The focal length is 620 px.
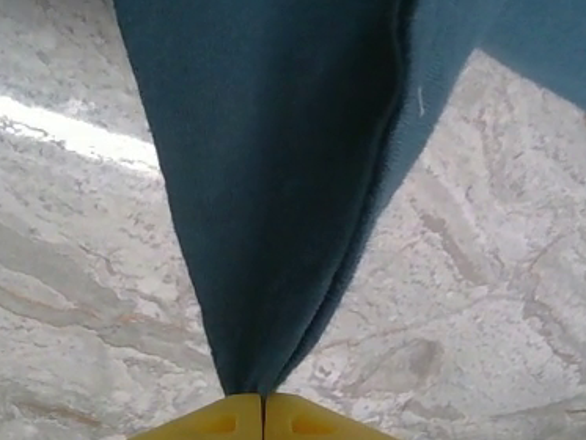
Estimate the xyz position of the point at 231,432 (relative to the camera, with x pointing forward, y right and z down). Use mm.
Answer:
(78, -8, 27)

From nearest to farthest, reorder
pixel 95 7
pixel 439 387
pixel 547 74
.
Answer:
pixel 95 7
pixel 547 74
pixel 439 387

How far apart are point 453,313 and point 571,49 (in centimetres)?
9.8

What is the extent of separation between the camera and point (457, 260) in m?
0.21

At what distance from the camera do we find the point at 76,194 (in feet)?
0.48

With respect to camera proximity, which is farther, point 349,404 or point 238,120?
point 349,404

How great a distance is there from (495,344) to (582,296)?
0.125ft

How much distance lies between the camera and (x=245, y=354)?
9.9 centimetres

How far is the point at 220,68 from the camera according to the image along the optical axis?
5.11 inches

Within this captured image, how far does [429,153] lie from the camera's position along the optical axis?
17.6cm

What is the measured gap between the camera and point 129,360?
0.604ft

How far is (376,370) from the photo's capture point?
22.7 centimetres

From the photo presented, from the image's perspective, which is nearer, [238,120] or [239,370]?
[239,370]

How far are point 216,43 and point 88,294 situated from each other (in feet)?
0.26

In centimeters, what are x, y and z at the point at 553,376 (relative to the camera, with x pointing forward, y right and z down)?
(27.2, 11.1, 6.7)

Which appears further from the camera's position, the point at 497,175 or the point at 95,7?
the point at 497,175

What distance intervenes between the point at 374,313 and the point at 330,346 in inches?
0.73

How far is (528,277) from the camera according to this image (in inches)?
8.87

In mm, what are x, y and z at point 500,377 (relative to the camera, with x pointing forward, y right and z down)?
(259, 84, 64)

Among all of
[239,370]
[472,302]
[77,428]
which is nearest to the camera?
[239,370]

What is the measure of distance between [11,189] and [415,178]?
0.11 m

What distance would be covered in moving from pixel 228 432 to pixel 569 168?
160mm

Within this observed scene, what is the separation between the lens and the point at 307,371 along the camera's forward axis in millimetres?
215
